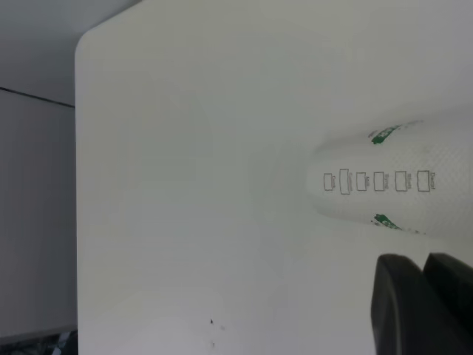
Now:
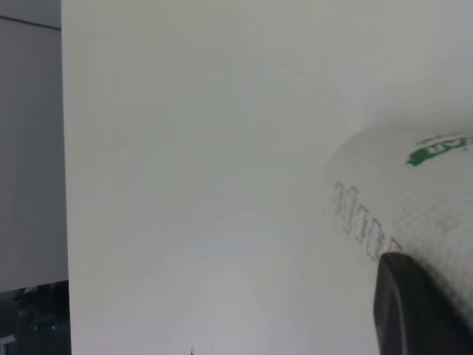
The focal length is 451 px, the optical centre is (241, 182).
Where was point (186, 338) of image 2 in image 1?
[207, 315]
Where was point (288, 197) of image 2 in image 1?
[290, 184]
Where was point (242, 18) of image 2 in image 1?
[248, 71]
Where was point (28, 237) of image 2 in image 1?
[12, 287]
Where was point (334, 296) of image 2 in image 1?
[329, 244]
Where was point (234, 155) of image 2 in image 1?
[245, 163]
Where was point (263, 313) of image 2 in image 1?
[275, 273]
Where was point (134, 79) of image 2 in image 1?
[154, 121]
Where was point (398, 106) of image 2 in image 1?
[361, 113]
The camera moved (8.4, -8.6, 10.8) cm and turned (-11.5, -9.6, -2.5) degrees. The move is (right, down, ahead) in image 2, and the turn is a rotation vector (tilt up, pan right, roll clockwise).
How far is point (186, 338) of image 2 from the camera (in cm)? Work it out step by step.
In image 1: (207, 315)
Lens distortion: small
Corrected for the turn = (207, 315) rotated by (11.5, 9.6, 2.5) degrees = (279, 221)
Shift in y = 221 - 338 = -117 px
Pixels from centre = 221 - 182 = 39 px
Depth = (focal length * move down - pixels from centre * move ahead) / shift = (451 * (-8.6) - 39 * 10.8) / (-117) = (-3878.6 - 421.2) / (-117) = -4299.8 / (-117) = 36.8 cm
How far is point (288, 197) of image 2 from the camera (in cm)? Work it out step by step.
In image 1: (290, 184)
Lens distortion: small
Corrected for the turn = (290, 184) rotated by (11.5, 9.6, 2.5) degrees = (373, 95)
Shift in y = 95 - 197 = -102 px
Pixels from centre = 95 - 182 = -87 px
Depth = (focal length * move down - pixels from centre * move ahead) / shift = (451 * (-8.6) - (-87) * 10.8) / (-102) = (-3878.6 - (-939.6)) / (-102) = -2939 / (-102) = 28.8 cm
